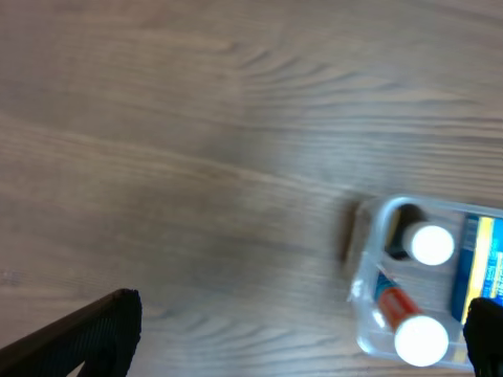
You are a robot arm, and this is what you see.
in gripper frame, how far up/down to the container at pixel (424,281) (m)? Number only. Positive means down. 0.182
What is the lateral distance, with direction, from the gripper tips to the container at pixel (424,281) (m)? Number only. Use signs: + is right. 0.135
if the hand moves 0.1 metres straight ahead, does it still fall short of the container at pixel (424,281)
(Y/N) Y
